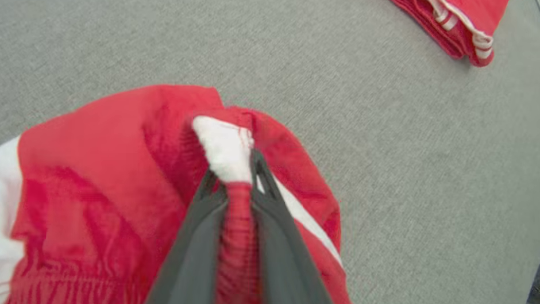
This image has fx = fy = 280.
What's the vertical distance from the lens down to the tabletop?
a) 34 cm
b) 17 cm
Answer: b
